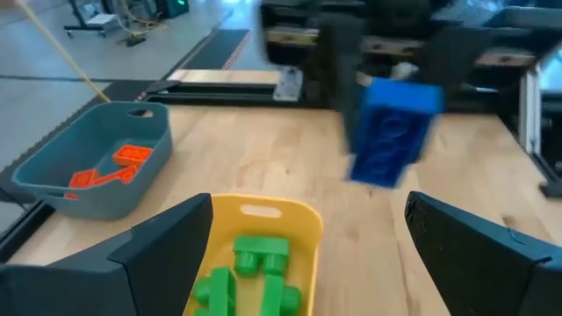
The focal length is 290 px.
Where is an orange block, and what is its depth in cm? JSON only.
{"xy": [132, 154], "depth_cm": 47.1}
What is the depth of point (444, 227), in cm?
8.4
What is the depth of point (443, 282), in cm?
8.6
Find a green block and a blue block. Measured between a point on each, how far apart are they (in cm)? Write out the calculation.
Green block: pixel (282, 297), depth ≈ 28.0 cm
Blue block: pixel (402, 104), depth ≈ 12.6 cm
Gap in the image plane ≈ 16.9 cm
Depth gap = 28.0 - 12.6 = 15.4 cm
Total distance = √(gap in the image plane² + depth gap²) = √(16.9² + 15.4²) = 22.9 cm
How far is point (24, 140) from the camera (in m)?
1.99
